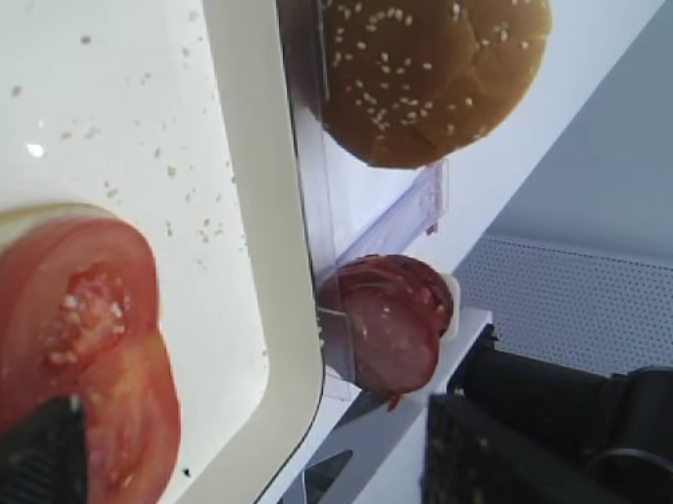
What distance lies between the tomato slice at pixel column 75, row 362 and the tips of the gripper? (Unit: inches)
About 2.6 inches straight-line.

